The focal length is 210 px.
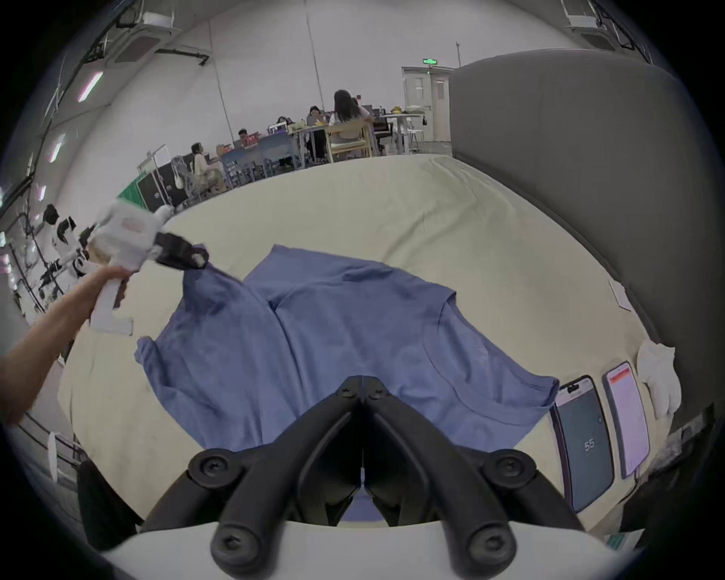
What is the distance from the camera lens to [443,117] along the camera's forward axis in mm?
4342

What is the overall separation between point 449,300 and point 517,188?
1.980 feet

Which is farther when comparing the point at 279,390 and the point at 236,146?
the point at 236,146

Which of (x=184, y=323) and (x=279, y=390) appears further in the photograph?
(x=184, y=323)

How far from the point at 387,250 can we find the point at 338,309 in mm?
160

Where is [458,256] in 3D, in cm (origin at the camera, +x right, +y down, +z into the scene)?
(17.1, -6.0, 35.5)

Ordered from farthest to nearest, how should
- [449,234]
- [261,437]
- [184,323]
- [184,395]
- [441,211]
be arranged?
[441,211] → [449,234] → [184,323] → [184,395] → [261,437]

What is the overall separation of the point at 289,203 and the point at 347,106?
217.1 cm

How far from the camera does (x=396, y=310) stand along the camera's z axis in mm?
290

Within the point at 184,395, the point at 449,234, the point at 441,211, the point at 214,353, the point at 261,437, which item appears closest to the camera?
the point at 261,437

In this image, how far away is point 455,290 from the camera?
302 mm

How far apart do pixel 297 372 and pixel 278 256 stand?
10.59 inches

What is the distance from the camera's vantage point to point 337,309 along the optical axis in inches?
11.75

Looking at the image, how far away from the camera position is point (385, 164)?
2.944ft

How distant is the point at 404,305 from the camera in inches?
11.56

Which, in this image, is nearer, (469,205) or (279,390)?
(279,390)

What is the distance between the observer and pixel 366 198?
1.938ft

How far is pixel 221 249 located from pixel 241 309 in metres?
0.314

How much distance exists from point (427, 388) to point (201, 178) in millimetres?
4270

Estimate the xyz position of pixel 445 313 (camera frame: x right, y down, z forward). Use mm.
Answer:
(111, 31, 273)

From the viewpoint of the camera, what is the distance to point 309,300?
313 millimetres

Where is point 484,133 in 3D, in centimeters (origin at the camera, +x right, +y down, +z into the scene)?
(49.7, -63.8, 63.0)

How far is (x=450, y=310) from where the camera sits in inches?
10.85
